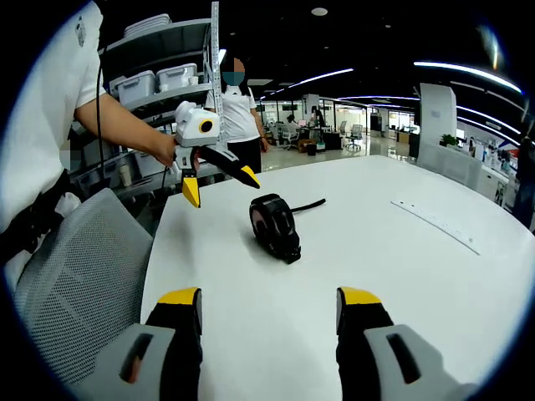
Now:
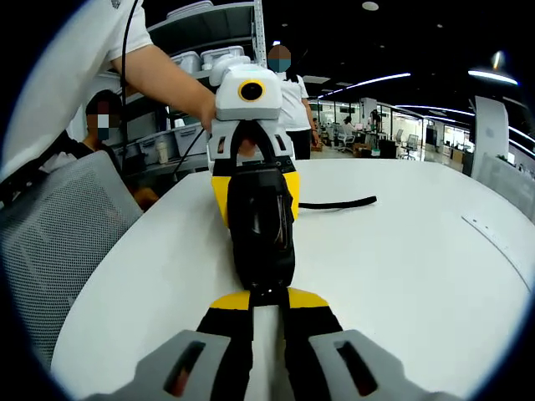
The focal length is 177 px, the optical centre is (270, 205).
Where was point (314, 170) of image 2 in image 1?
[272, 182]
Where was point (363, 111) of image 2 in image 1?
[305, 107]
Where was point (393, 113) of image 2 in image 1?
[336, 105]
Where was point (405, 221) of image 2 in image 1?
[347, 212]
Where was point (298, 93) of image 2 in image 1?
[247, 105]
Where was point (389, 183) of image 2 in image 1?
[335, 184]
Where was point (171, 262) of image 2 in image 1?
[212, 266]
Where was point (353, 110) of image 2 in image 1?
[295, 107]
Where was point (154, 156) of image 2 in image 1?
[116, 180]
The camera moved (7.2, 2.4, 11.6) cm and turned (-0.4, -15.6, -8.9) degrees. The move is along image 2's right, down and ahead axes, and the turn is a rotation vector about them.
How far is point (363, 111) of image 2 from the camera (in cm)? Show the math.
Match in image 1: (305, 107)
Lens distortion: too large to triangulate
Depth ≈ 448.3 cm
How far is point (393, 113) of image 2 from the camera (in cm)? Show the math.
Match in image 1: (336, 105)
Lens distortion: too large to triangulate
Depth ≈ 421.5 cm
